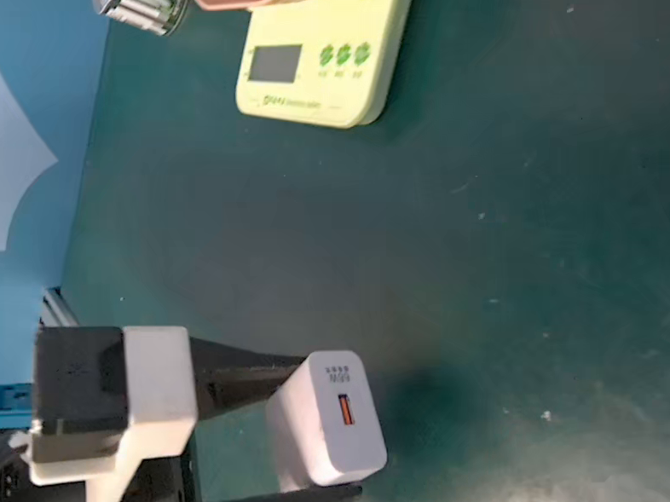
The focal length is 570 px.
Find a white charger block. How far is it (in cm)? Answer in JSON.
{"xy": [319, 411], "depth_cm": 22.5}
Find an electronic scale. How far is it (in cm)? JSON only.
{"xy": [319, 49], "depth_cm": 32.8}
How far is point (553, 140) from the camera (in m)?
0.23
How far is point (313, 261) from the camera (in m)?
0.34
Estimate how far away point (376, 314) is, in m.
0.30
